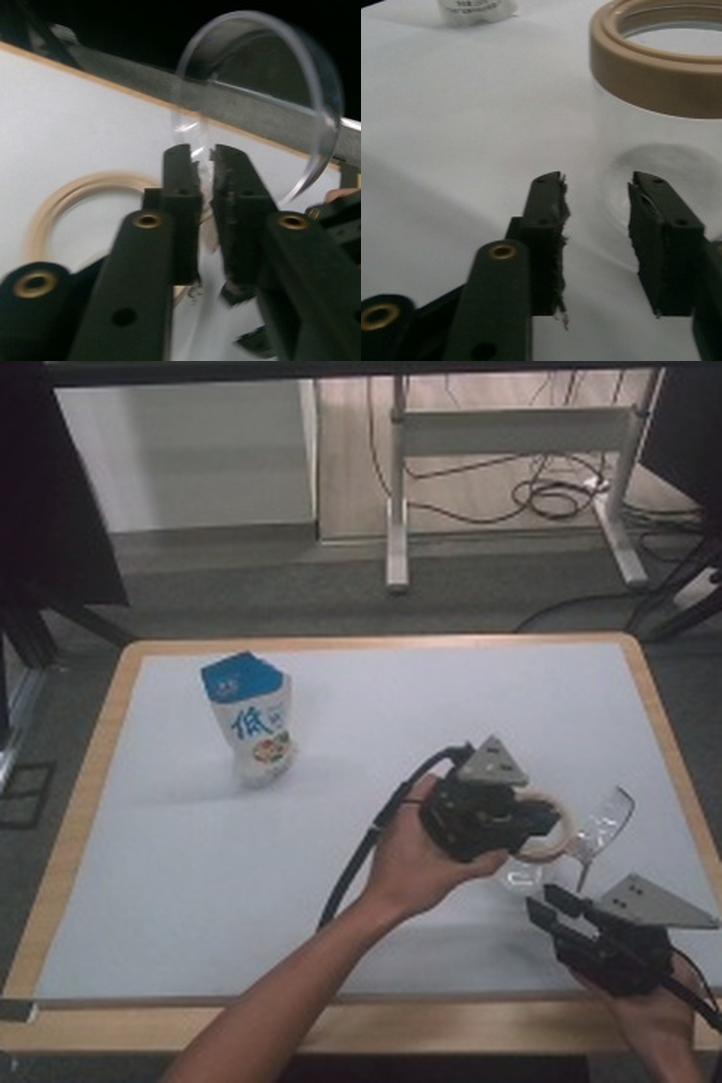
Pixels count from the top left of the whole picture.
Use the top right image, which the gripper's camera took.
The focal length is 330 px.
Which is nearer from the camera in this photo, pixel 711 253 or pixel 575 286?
pixel 711 253

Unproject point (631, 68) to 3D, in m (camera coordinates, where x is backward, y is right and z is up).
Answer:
(-0.101, 0.028, 0.035)

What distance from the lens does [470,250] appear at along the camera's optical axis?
17.1 cm

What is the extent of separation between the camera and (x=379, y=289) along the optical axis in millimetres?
163

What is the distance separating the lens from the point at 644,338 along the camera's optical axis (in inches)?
5.05

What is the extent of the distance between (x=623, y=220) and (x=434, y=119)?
17.0 cm

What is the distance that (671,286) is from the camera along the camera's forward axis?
0.251ft

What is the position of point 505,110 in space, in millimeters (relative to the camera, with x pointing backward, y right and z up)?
(-255, -26, 54)

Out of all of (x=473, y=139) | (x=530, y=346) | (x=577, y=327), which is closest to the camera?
(x=530, y=346)

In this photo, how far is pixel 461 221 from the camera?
18.5 centimetres

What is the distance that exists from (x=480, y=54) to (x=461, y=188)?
0.596 feet

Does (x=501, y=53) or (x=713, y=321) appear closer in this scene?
(x=713, y=321)

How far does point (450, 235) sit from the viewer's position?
0.588 ft

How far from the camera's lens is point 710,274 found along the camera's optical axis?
0.065m

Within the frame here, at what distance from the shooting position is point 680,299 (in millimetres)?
77

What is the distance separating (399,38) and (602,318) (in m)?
0.377

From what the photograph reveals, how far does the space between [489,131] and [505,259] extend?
17.9cm
